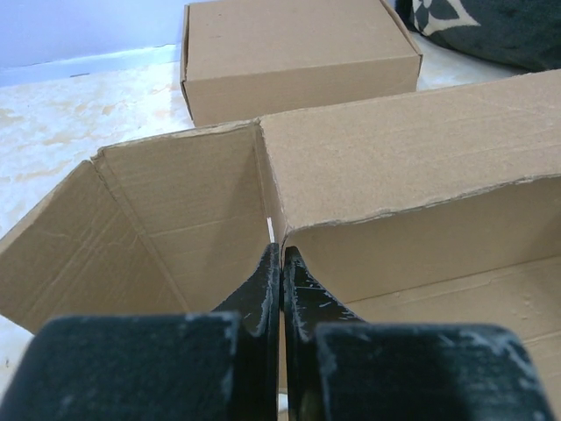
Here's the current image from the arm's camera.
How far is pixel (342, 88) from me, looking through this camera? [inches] 14.9 inches
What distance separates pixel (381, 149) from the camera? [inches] 5.8 inches
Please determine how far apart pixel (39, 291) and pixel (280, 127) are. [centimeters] 12.0 centimeters
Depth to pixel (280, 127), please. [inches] 6.4 inches
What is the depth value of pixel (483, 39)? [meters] 0.413 meters
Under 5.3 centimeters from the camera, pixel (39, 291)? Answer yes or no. No
